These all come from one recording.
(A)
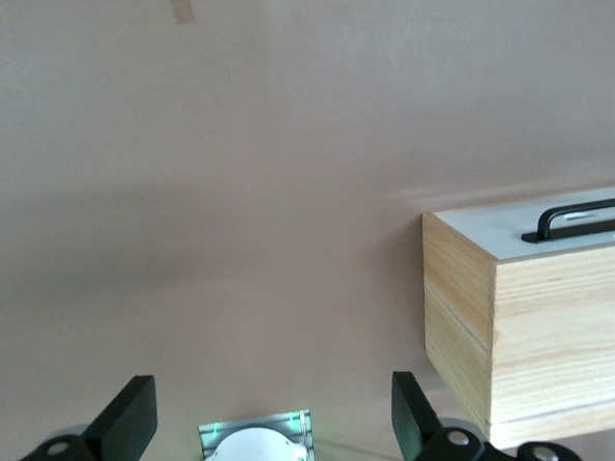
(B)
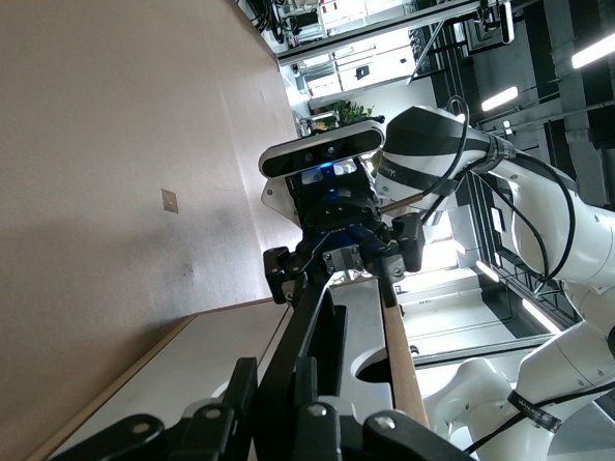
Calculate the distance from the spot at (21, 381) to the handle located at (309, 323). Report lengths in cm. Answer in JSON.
{"result_cm": 16.6}
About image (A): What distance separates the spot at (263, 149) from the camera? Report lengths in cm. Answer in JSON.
{"result_cm": 55.5}
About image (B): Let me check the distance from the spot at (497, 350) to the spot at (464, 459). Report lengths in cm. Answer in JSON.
{"result_cm": 154.8}
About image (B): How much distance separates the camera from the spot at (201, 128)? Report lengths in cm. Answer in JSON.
{"result_cm": 56.5}
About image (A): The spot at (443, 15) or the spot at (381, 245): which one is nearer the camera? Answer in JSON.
{"result": "spot at (443, 15)"}
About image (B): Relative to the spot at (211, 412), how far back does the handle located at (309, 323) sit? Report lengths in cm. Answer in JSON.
{"result_cm": 6.9}
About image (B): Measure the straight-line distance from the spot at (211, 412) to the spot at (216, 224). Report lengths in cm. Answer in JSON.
{"result_cm": 44.1}
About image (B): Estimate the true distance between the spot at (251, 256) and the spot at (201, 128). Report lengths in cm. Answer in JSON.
{"result_cm": 21.6}
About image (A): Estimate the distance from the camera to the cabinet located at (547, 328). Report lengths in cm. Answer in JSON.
{"result_cm": 45.5}
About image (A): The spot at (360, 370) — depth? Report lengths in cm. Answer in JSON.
{"result_cm": 69.3}
